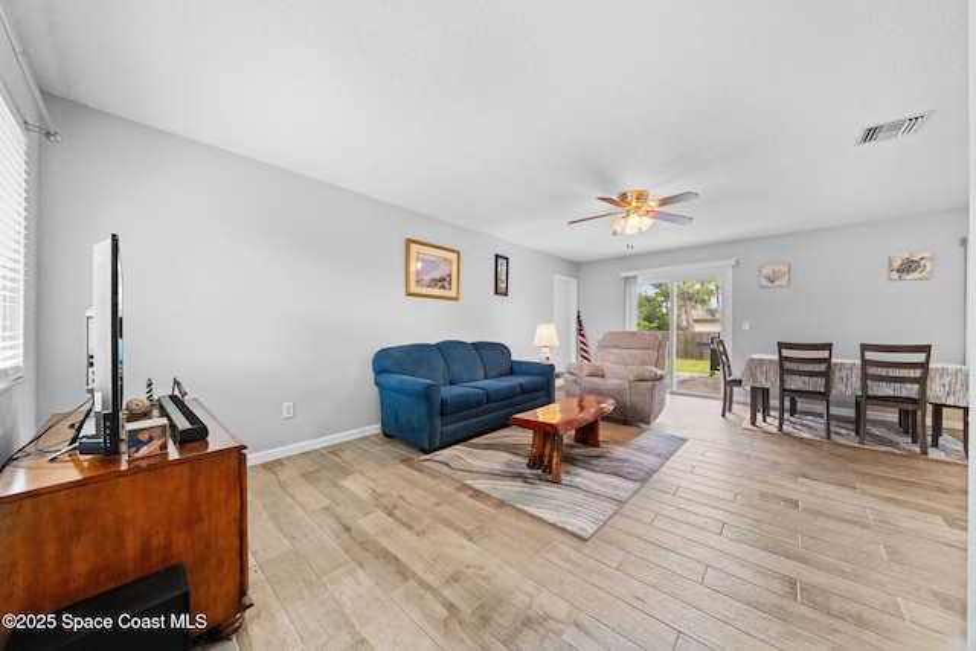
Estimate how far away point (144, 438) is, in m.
1.164
